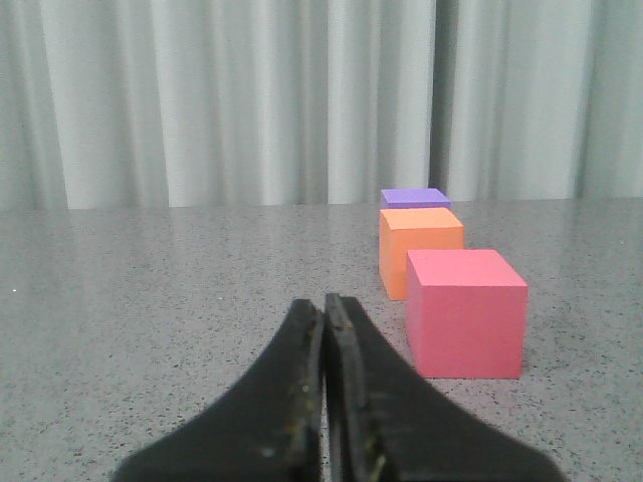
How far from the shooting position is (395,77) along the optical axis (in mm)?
692

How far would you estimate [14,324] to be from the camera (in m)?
0.379

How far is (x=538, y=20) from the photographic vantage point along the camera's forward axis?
67.4 centimetres

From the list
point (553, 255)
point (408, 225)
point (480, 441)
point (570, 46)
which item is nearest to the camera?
point (480, 441)

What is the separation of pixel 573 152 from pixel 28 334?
68.8cm

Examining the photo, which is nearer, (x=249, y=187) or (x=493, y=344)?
(x=493, y=344)

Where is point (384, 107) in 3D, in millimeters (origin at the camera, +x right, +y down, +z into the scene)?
(89, -159, 708)

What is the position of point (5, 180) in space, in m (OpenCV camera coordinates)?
(-0.462, -0.056, 0.725)

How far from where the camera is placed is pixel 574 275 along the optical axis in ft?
1.465

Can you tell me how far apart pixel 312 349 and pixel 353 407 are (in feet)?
0.059

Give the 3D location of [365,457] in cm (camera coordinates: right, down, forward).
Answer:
(0.6, 3.3, 6.8)

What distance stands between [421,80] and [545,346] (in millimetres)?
445

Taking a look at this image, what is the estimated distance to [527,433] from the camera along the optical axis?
0.828 feet

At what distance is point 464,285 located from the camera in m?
0.283

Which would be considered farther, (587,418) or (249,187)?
(249,187)

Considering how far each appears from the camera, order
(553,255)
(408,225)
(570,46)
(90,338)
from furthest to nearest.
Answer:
(570,46) → (553,255) → (408,225) → (90,338)

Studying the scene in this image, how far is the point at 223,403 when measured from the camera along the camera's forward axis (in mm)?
73

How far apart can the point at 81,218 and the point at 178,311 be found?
14.32 inches

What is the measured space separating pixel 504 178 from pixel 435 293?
518 millimetres

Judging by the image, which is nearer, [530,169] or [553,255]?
[553,255]

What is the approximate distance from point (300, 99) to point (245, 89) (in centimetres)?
8.0

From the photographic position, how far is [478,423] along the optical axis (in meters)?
0.068

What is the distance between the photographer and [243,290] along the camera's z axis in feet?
1.406
